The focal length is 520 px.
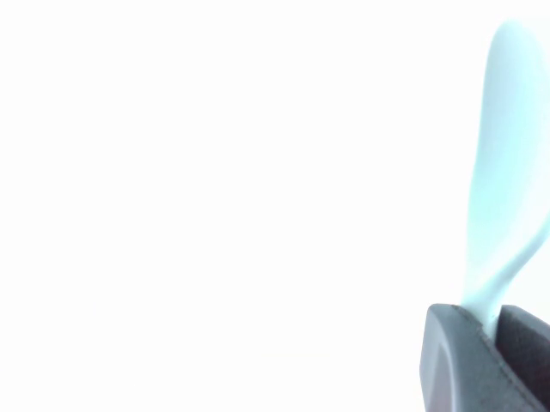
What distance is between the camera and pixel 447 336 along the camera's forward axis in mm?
97

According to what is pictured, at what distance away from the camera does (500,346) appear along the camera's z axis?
103mm

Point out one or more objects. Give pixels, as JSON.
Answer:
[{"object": "spoon", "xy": [503, 172]}]

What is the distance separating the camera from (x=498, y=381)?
81 millimetres

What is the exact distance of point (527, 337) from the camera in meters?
0.10

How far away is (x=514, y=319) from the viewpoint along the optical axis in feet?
0.34

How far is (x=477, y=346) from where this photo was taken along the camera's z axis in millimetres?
91

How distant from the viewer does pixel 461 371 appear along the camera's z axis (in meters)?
0.08

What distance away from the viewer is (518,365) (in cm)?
9.7
